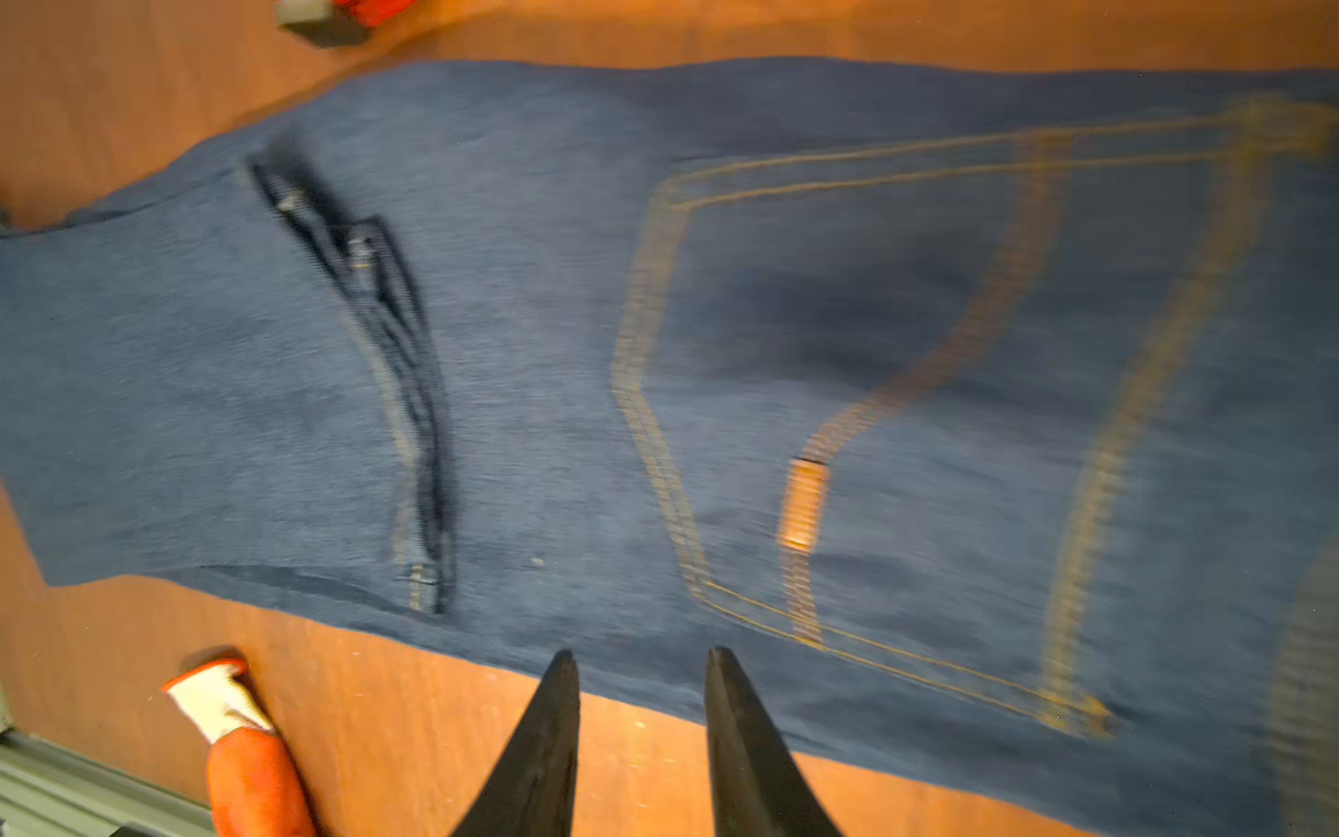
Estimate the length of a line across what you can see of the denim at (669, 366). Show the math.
True span ~ 21.1 cm
Edge pixels: (669, 69), (669, 711)
Apparent span = 711 - 69 = 642 px
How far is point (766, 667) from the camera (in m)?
0.164
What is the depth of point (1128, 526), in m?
0.122
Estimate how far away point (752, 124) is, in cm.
13.0
